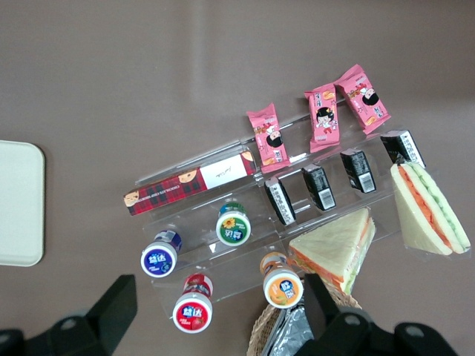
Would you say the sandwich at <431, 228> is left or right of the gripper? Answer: Right, judging by the image.
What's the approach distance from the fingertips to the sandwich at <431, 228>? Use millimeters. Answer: About 243 millimetres, forward only.
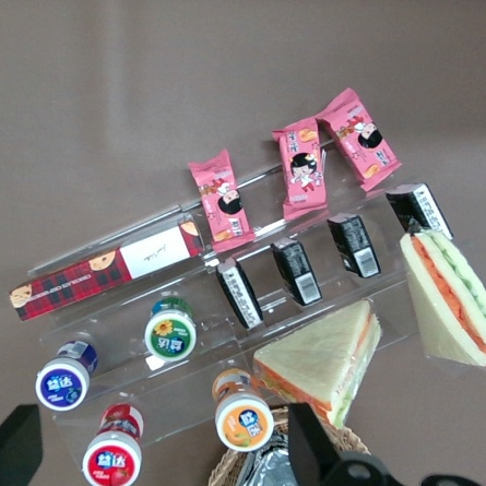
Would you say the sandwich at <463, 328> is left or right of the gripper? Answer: Right, judging by the image.
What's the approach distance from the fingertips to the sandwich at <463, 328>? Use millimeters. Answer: About 241 millimetres, forward only.
